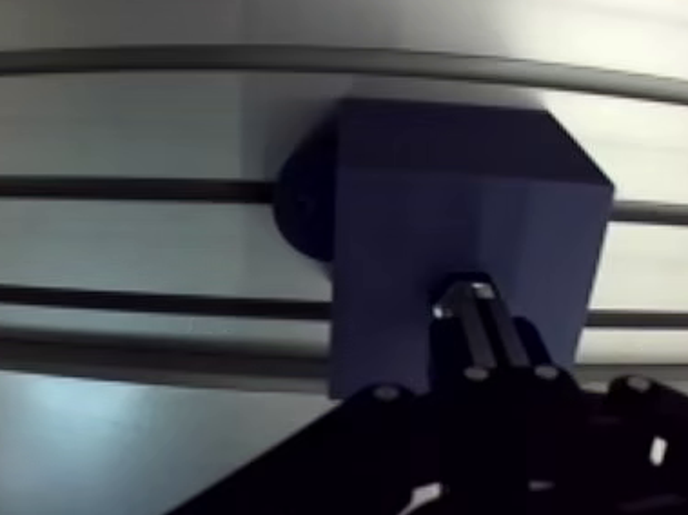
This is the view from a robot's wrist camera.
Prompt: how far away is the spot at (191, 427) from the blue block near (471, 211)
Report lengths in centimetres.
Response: 17.3 cm

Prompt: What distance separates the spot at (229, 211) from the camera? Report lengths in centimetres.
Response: 25.5 cm

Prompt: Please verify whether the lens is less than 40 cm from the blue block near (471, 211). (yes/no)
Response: yes

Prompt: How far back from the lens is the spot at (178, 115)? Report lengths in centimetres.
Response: 23.8 cm

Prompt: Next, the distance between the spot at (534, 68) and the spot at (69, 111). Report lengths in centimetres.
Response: 16.8 cm

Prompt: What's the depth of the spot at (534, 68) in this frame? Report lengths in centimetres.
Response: 23.4 cm

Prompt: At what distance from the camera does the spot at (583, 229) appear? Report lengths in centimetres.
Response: 18.1 cm

